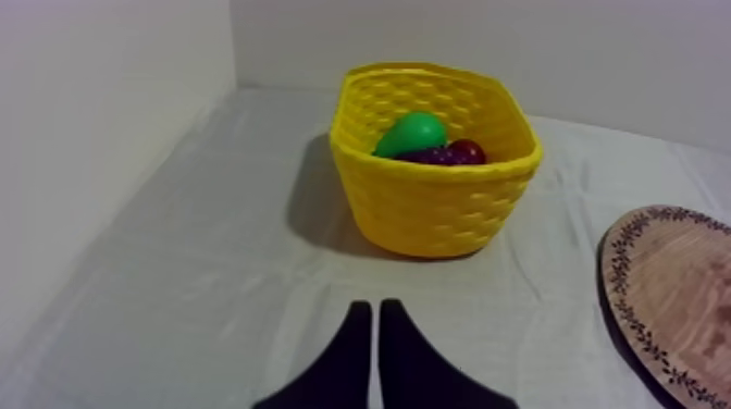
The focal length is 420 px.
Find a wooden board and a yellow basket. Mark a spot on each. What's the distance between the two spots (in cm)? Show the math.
Wooden board: at (666, 245), depth ≈ 38.2 cm
Yellow basket: at (432, 209), depth ≈ 33.9 cm
Gap across the image ≈ 28.6 cm
Depth gap = 38.2 − 33.9 = 4.3 cm
Straight-line distance = √(gap across the image² + depth gap²) = √(28.6² + 4.3²) = 28.9 cm
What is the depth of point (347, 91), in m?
0.447
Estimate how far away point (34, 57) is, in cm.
29.1
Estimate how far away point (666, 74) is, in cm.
55.6
